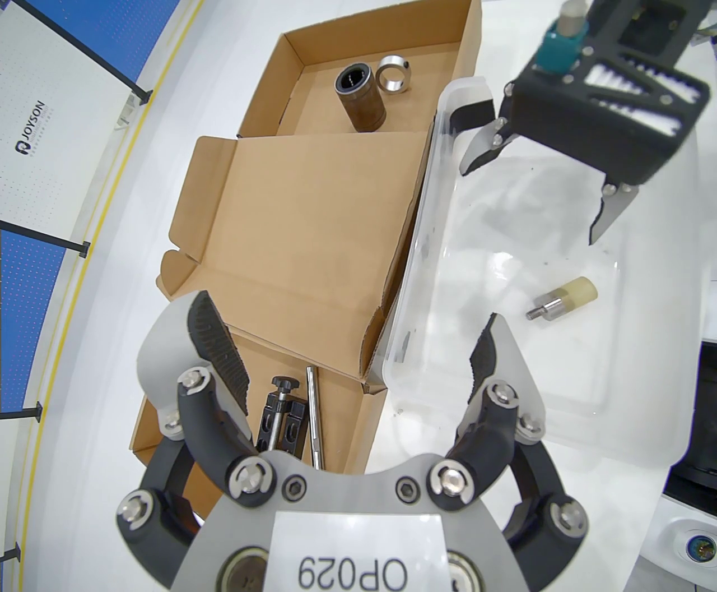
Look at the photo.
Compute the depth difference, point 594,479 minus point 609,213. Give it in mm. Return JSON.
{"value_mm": 38}

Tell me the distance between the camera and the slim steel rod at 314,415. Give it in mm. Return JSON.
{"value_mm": 323}

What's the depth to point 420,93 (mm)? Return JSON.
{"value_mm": 371}

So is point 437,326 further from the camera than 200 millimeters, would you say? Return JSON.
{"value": true}

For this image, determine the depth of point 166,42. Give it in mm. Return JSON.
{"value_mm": 2223}

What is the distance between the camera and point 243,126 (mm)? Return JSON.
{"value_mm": 416}

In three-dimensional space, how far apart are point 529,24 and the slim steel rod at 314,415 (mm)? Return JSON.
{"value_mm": 593}

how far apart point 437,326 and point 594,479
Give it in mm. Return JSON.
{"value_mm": 195}

